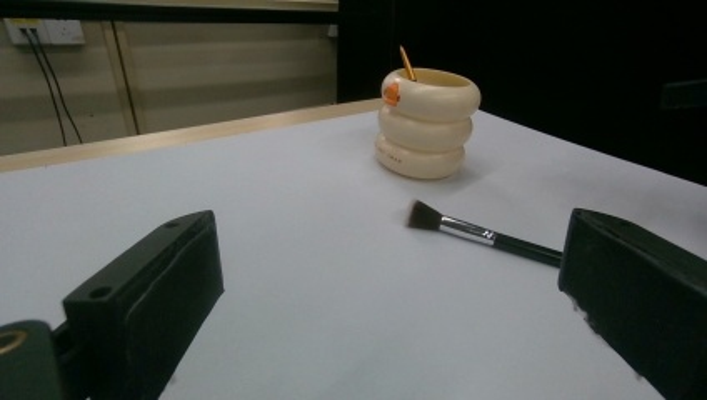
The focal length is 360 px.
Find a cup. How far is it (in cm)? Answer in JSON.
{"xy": [431, 104], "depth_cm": 34.0}
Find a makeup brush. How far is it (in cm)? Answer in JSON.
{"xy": [426, 219], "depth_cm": 30.6}
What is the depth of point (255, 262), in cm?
25.6
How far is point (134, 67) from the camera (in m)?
1.298
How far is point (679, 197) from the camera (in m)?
0.408
